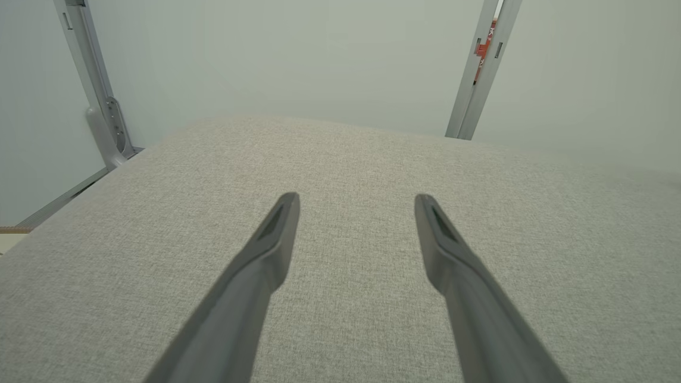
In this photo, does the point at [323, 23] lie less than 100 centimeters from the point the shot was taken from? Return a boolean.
true
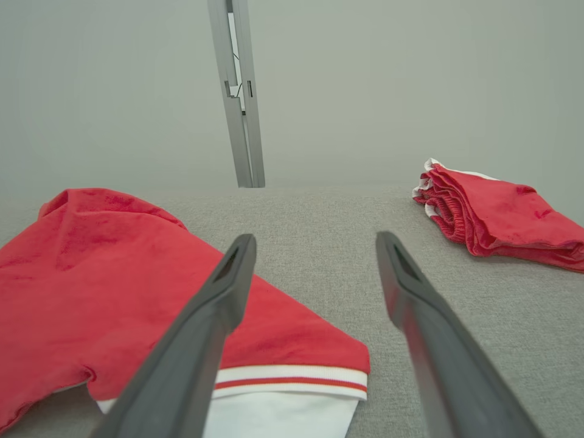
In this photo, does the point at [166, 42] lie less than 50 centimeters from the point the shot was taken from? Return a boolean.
false
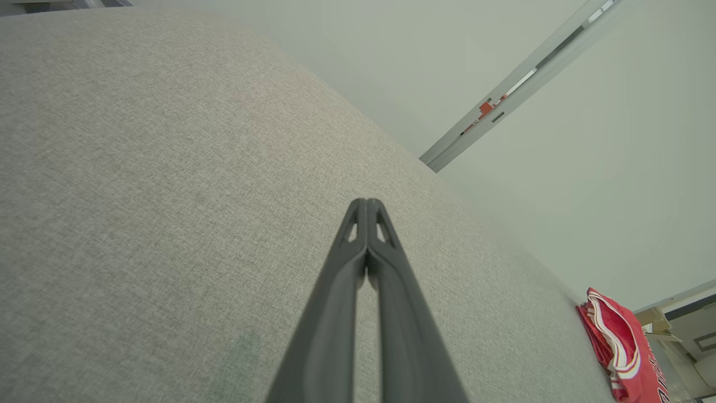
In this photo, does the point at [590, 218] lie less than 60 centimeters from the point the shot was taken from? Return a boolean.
false
